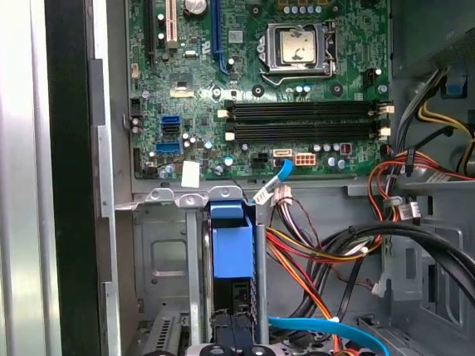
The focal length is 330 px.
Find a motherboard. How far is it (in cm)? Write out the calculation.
Pixel: (245, 86)
Edges: (130, 89), (388, 89)
Size in the image = 388 - 130 = 258 px
True size ≈ 24.6 cm
Distance from the camera = focal length * true size / size in the image = 330 * 24.6 / 258 = 31.5 cm
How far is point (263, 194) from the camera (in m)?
0.267
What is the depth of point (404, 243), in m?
0.276
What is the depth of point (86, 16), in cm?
15.4
